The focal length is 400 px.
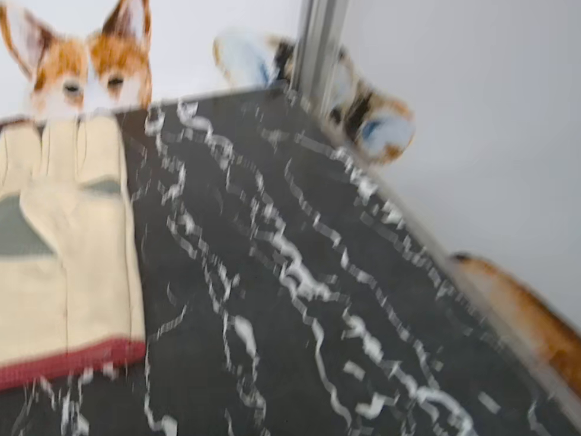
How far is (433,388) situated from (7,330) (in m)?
0.25

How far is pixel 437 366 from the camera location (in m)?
0.26

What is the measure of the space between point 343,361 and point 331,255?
8.1 cm

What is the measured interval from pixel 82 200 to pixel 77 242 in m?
0.04

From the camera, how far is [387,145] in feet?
1.47

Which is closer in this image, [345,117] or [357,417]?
[357,417]

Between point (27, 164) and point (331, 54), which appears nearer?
point (27, 164)

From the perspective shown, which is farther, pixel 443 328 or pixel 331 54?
pixel 331 54

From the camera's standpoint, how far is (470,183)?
37.9 cm

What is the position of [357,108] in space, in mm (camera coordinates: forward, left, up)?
(474, -65, 108)

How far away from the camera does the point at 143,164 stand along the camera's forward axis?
34.7 centimetres

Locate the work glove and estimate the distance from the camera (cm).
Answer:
[38, 275], 23.5 cm

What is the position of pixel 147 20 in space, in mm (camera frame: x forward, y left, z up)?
(399, 147, 187)

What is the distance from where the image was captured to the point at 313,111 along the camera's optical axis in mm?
449

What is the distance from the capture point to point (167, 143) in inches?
14.72

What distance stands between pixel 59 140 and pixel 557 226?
1.283ft

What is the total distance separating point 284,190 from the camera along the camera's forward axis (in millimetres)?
352

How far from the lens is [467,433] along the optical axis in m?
0.23
